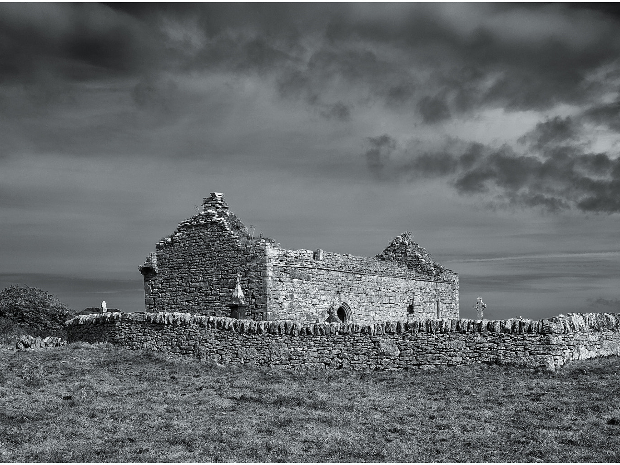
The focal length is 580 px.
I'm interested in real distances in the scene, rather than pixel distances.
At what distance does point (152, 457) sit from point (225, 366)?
9.30 metres

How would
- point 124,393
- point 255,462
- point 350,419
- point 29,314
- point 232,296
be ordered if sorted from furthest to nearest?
point 29,314, point 232,296, point 124,393, point 350,419, point 255,462

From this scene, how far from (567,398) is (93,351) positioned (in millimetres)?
14901

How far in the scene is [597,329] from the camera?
54.3 ft

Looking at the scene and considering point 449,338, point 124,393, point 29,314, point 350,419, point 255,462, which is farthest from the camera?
point 29,314

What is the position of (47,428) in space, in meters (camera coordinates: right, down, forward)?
(-4.37, 3.30, 10.22)

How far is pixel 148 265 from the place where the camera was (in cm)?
2684

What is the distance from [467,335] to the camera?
15.9 meters

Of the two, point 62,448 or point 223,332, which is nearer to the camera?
point 62,448

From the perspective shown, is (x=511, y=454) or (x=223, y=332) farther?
(x=223, y=332)

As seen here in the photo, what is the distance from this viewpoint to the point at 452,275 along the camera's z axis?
111 ft

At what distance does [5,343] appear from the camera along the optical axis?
2256cm

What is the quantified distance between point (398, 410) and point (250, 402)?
3287mm

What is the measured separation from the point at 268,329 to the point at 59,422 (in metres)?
8.04

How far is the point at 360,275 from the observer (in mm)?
26943

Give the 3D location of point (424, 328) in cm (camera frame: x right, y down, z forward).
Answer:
(327, 274, 1632)

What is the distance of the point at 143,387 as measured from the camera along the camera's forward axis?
14.4 metres

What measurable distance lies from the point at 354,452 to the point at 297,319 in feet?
48.1

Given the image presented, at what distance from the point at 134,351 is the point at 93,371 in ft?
10.8

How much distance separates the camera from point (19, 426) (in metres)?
10.3

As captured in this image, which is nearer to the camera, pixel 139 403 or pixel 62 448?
pixel 62 448

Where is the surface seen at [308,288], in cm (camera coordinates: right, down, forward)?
(-3, 232, 2431)

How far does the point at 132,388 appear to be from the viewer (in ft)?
46.8
